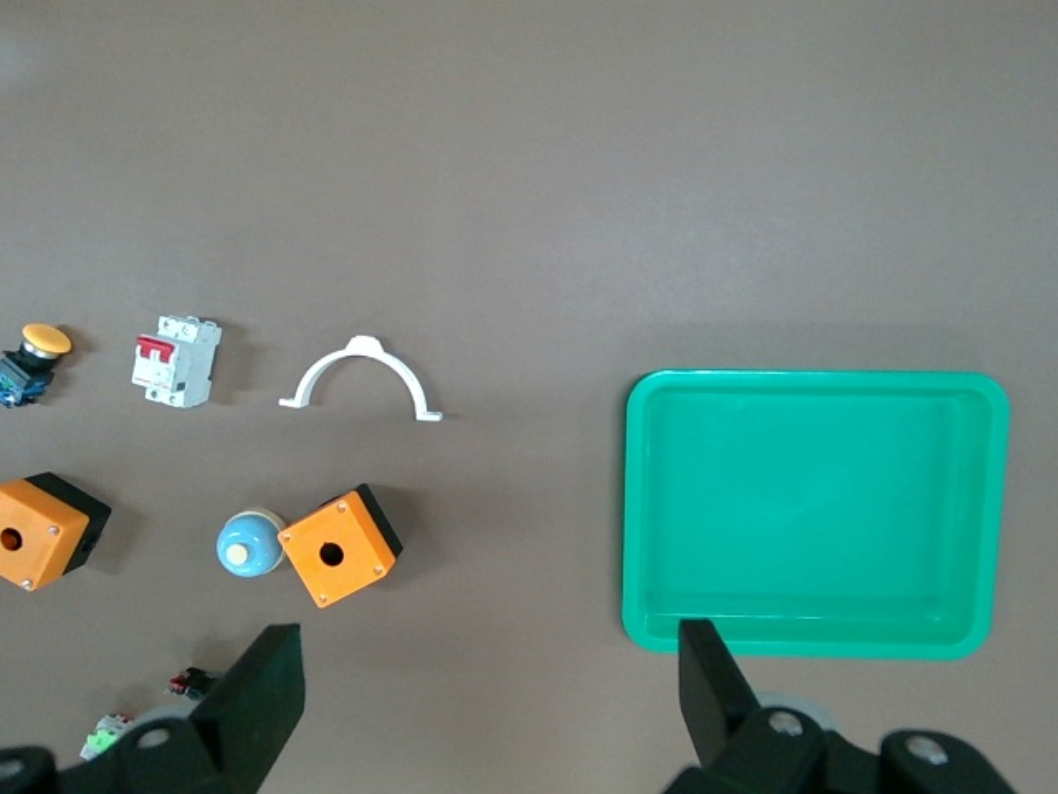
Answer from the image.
* **width across the green tray (mm):** 331
* **the white curved clip camera depth (mm):** 587
* **measured depth of the green tray (mm):** 597
